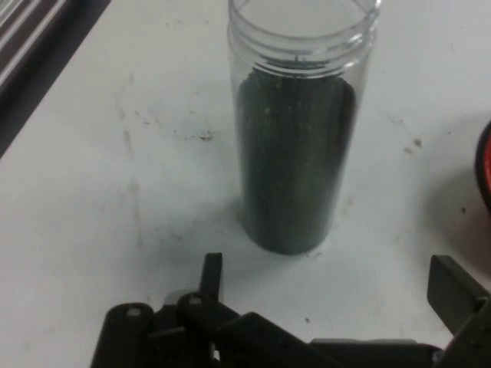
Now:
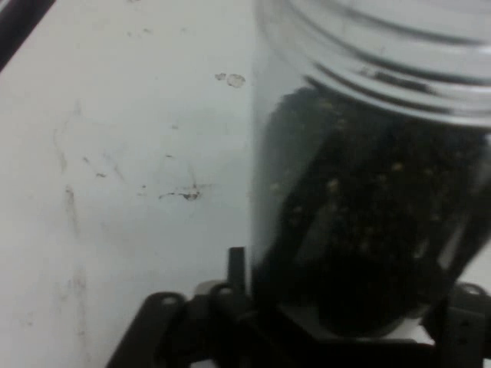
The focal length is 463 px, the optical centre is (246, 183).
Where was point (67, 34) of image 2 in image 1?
[122, 23]
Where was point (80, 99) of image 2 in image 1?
[132, 71]
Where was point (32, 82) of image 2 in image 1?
[99, 59]
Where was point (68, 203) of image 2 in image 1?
[126, 140]
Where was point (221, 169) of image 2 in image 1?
[227, 121]
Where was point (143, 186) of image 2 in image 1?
[175, 131]
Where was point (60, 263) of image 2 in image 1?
[122, 176]
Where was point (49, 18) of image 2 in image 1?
[109, 11]
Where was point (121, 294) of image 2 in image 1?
[160, 194]
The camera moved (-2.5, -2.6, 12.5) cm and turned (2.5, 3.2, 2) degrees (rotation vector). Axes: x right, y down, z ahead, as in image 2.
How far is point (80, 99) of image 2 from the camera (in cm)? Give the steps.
Match in image 1: (132, 71)
Lens distortion: small
With the camera's turn undone = (132, 71) rotated by (-2.5, -3.2, -2) degrees = (102, 95)
Disparity in x = 102 − 80 = 22 px
Pixels from centre = 102 − 246 = -144 px
Depth = (focal length × move right − pixels from centre × move ahead) / disparity = (463 × (-2.5) − (-144) × 12.5) / 22 = (-1157.5 − (-1800)) / 22 = 642.5 / 22 = 29.2 cm
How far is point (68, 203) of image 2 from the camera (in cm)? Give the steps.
Match in image 1: (126, 140)
Lens distortion: small
With the camera's turn undone = (126, 140) rotated by (-2.5, -3.2, -2) degrees = (97, 164)
Disparity in y = 164 − 203 = -39 px
Pixels from centre = 164 − 183 = -19 px
Depth = (focal length × move down − pixels from centre × move ahead) / disparity = (463 × (-2.6) − (-19) × 12.5) / (-39) = (-1203.8 − (-237.5)) / (-39) = -966.3 / (-39) = 24.8 cm
